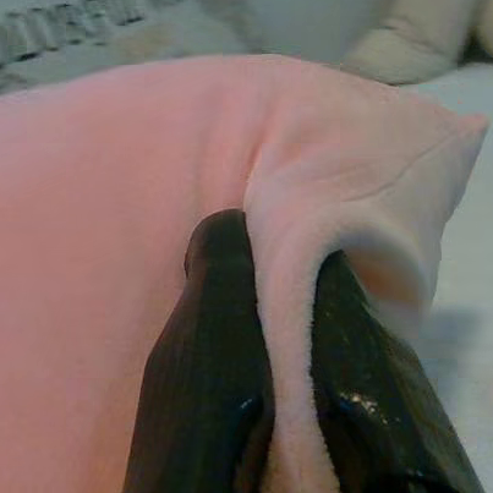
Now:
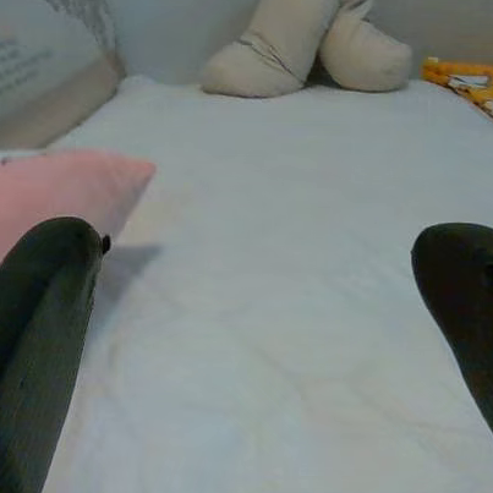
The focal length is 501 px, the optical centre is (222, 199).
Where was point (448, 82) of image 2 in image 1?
out of view
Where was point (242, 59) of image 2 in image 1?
[390, 43]
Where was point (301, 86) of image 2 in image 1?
[454, 66]
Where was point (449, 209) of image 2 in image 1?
out of view
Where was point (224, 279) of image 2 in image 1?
hidden
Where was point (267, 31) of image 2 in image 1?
[415, 11]
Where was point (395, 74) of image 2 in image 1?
out of view
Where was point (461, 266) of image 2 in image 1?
on the gripper
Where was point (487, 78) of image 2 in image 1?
out of view
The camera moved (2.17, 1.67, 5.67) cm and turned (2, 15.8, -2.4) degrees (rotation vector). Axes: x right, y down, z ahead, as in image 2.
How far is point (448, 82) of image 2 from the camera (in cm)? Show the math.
In image 1: out of view, so can't triangulate
Depth by eye ≈ 110.0 cm
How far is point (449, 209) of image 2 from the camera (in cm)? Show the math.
In image 1: out of view, so can't triangulate
Depth by eye ≈ 57.5 cm
